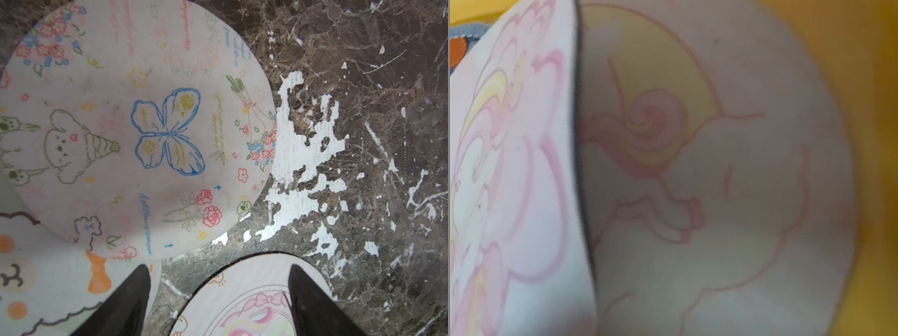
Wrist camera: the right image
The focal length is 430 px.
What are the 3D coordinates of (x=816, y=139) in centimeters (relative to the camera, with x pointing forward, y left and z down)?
(15.1, -3.9, -1.0)

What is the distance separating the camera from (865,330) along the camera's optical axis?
14.8 centimetres

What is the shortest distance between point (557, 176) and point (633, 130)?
0.087m

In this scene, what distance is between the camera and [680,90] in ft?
0.555

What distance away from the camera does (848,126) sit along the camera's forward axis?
5.98 inches

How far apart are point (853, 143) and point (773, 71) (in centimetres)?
2.9

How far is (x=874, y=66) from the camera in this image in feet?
0.492

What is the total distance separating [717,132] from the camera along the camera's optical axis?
0.162 m

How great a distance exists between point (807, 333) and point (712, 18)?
0.096m

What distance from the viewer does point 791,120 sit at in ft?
0.503

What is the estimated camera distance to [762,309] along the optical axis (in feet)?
0.494

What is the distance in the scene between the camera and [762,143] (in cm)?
15.6

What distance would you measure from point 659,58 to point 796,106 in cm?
5.0

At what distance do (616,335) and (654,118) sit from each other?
0.073 m

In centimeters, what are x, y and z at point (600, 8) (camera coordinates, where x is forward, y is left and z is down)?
(18.4, 3.1, -6.5)

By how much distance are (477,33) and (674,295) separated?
0.152 meters

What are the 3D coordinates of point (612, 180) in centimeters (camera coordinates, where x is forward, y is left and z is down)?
(17.3, 2.4, 0.5)

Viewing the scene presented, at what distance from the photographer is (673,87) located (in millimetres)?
170
